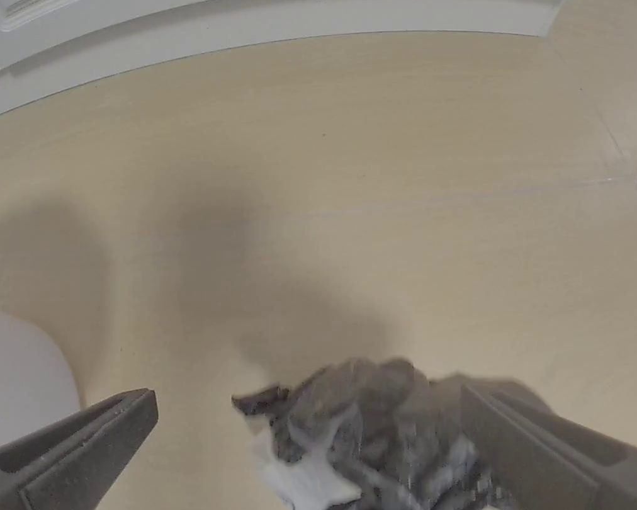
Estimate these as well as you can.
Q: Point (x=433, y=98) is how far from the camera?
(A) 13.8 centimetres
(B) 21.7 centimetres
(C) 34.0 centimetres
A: (C)
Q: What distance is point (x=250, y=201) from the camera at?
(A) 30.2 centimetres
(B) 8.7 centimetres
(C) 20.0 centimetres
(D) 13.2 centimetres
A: (A)
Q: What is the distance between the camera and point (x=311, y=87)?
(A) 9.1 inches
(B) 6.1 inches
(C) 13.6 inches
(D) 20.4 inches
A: (C)
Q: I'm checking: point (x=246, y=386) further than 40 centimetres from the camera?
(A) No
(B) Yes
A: (A)
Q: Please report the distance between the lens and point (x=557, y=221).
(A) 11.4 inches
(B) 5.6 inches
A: (A)
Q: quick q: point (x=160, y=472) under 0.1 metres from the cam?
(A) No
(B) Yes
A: (A)
